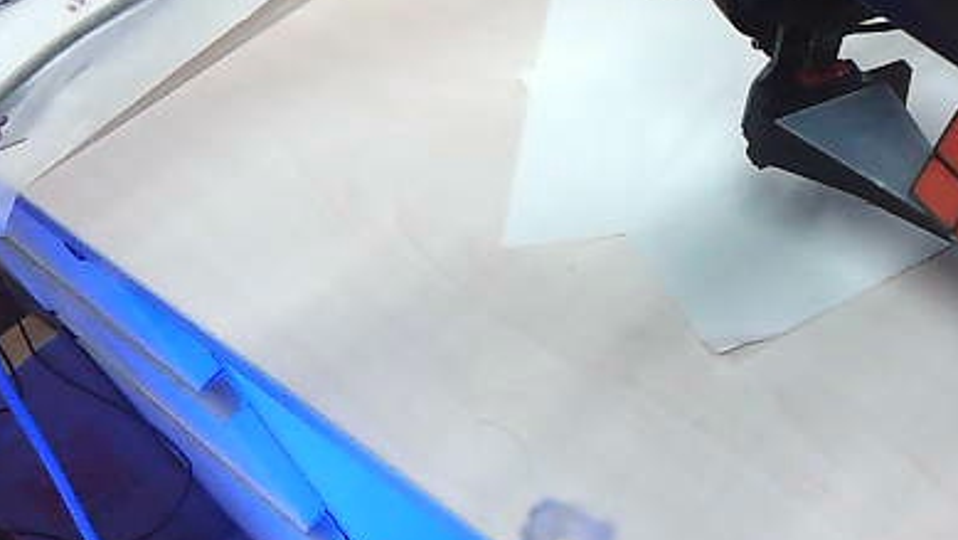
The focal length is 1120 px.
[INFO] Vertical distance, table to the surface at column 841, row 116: 6 cm
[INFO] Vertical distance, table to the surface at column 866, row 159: 5 cm
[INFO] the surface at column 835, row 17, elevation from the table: 8 cm
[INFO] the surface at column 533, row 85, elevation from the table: 0 cm
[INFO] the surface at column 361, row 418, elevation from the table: 0 cm
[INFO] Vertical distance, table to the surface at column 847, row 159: 5 cm
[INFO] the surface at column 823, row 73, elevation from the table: 6 cm
